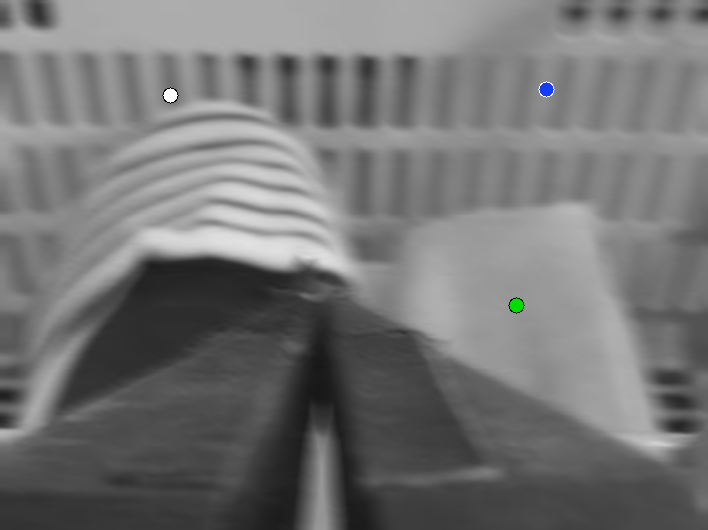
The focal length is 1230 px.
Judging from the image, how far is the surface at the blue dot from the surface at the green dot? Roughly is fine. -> 0.12 m
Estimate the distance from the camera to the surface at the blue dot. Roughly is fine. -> 0.51 m
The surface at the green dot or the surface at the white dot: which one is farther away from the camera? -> the surface at the white dot
